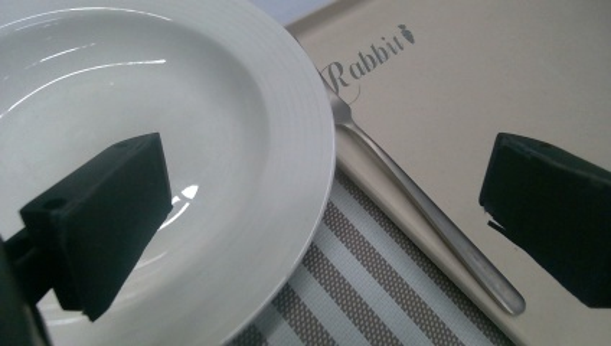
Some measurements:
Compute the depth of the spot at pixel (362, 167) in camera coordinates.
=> 7 inches
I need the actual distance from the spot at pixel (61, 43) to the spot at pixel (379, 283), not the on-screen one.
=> 8 inches
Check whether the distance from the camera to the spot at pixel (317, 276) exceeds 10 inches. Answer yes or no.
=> No
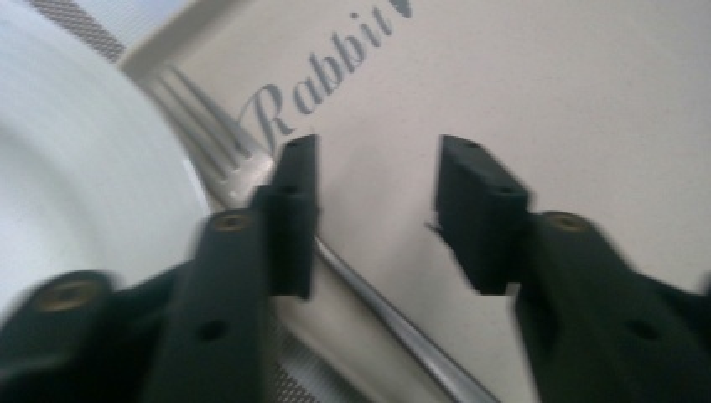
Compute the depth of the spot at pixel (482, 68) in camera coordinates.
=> 6 inches
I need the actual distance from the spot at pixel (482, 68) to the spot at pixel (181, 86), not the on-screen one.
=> 5 inches
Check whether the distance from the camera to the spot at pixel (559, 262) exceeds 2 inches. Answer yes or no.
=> Yes
